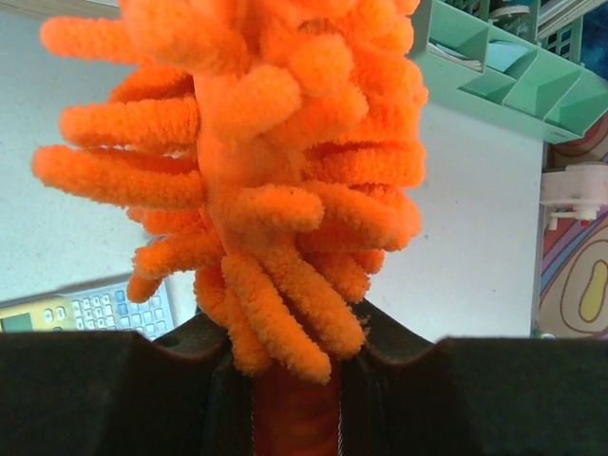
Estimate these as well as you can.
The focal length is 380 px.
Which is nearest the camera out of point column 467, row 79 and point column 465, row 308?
point column 467, row 79
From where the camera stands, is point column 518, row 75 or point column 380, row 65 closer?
point column 380, row 65
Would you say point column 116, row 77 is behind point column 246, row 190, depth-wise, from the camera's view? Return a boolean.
true
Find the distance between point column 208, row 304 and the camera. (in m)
0.088 meters
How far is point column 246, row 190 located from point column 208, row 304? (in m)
0.030 meters
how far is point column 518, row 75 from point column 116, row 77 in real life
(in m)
0.487 meters
